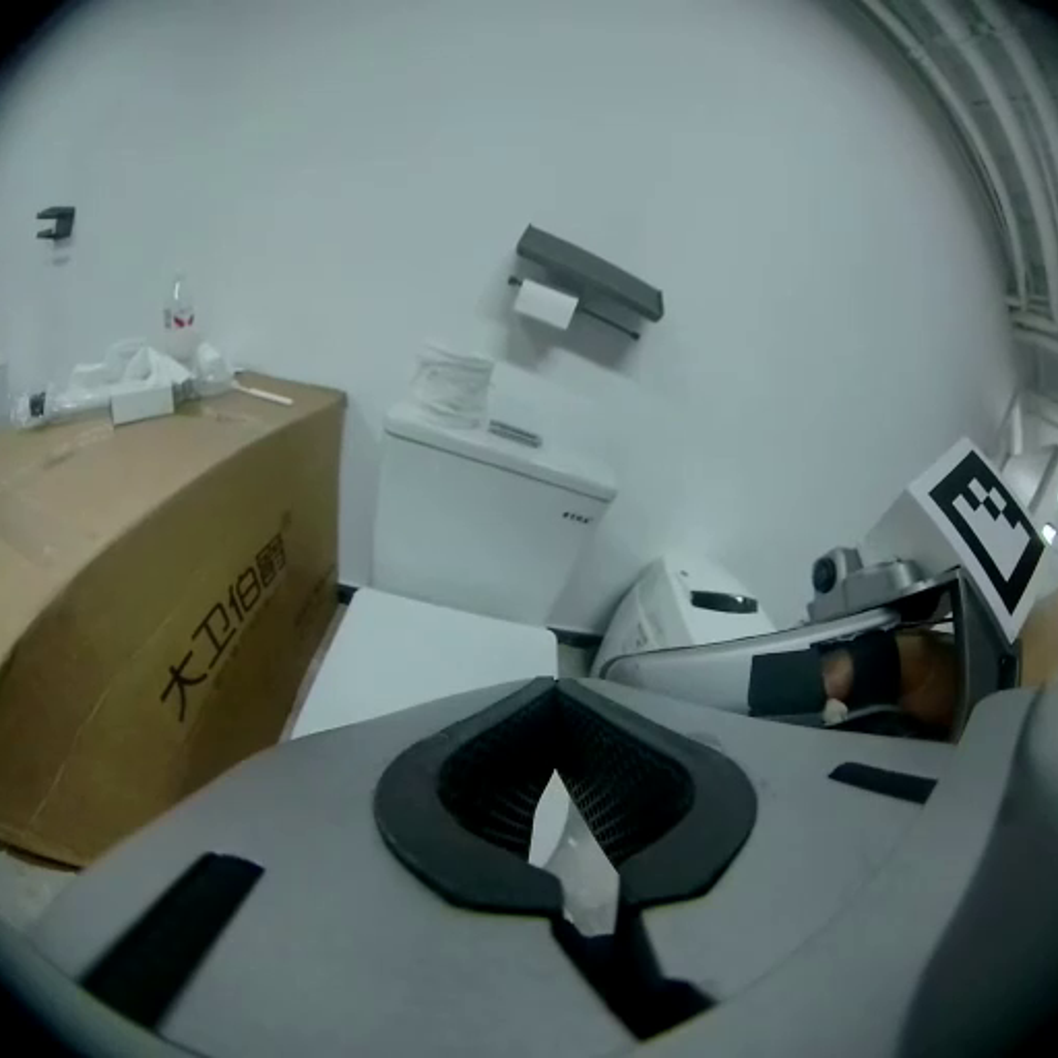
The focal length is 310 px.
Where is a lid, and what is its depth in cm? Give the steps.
Position in the image: (583, 476)
Endpoints: (390, 412), (614, 482)
Size in the image = √((614 - 390)² + (482 - 412)²) = 235 px
Real size ≈ 34.2 cm
Depth = focal length × real size / size in the image = 310 × 34.2 / 235 = 45.1 cm
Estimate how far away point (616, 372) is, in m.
0.627
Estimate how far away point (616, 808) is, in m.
0.072
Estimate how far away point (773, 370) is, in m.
0.631
